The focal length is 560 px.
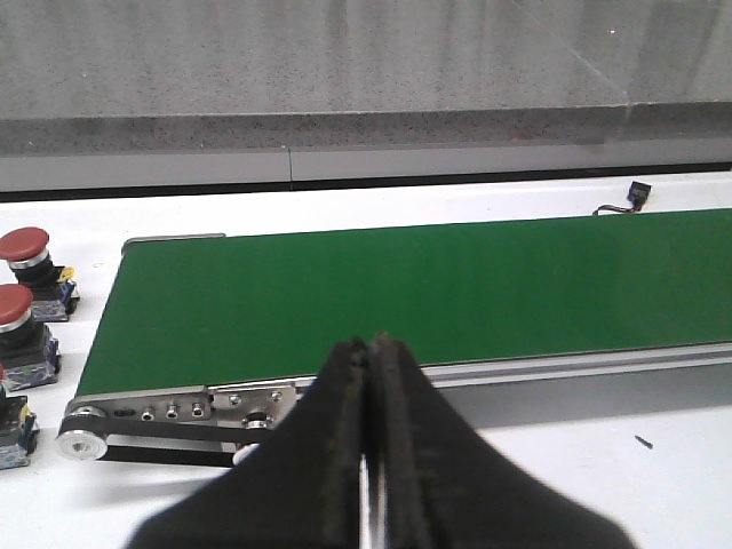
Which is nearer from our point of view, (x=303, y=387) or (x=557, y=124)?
(x=303, y=387)

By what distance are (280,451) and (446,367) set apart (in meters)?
0.296

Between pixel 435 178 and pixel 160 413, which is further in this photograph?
pixel 435 178

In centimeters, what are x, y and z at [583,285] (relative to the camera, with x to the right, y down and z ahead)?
(16.0, 2.7, 41.5)

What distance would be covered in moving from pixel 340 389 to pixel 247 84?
59.3cm

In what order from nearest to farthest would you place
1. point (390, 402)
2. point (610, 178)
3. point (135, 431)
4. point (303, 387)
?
point (390, 402), point (135, 431), point (303, 387), point (610, 178)

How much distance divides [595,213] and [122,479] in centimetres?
51.0

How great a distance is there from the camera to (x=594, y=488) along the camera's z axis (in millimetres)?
365

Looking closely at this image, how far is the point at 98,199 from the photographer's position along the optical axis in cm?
60.9

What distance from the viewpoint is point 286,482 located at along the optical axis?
6.2cm

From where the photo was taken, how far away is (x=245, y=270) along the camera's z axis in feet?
1.381

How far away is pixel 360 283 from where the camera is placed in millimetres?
413

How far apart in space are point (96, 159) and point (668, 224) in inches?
21.79

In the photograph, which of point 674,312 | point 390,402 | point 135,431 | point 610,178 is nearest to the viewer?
point 390,402

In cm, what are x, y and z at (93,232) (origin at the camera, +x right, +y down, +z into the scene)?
(-27.3, -1.6, 56.3)

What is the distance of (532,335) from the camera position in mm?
374

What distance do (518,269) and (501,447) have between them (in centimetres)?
13.0

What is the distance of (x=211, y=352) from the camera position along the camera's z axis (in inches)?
14.06

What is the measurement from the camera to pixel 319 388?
0.292ft

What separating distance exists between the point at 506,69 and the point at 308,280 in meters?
0.431

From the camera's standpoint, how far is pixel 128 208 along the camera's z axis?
0.599m

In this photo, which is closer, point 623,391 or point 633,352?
point 633,352

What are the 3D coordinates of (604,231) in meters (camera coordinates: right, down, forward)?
(0.197, -0.015, 0.469)
